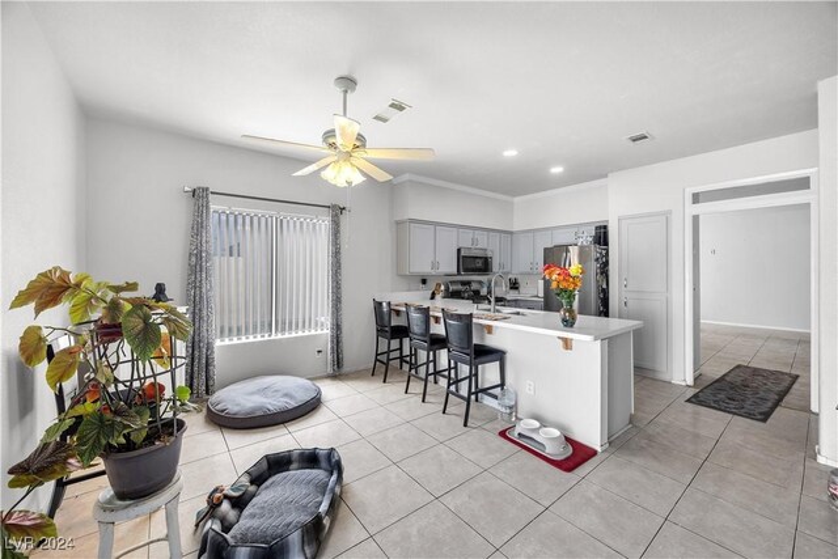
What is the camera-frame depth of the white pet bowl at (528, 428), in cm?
272.3
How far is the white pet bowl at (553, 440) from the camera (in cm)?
251.6
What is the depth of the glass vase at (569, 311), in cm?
273.0
